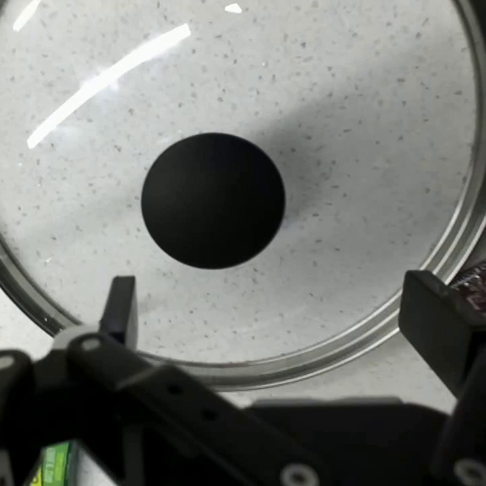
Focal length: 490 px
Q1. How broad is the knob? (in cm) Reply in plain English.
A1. About 5.7 cm across.

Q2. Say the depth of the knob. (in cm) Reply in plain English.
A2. That's 19.6 cm.

